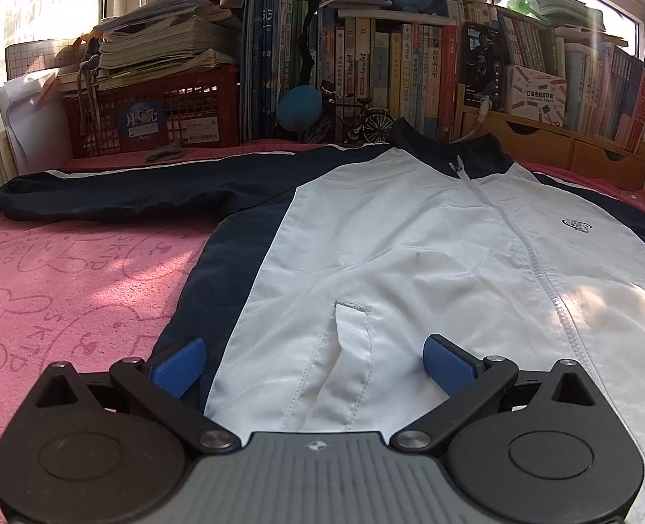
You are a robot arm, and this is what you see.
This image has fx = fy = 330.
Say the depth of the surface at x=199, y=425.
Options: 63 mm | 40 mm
63 mm
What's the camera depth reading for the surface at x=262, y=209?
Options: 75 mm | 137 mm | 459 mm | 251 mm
251 mm
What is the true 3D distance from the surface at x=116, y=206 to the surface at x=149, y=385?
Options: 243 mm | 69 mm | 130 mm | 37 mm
243 mm
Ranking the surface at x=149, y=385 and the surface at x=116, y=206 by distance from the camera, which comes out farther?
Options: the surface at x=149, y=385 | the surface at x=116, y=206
the surface at x=116, y=206
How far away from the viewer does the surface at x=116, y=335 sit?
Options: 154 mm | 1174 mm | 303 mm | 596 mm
154 mm
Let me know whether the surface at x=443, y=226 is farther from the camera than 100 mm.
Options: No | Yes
Yes
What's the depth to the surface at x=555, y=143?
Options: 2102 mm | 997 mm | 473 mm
473 mm
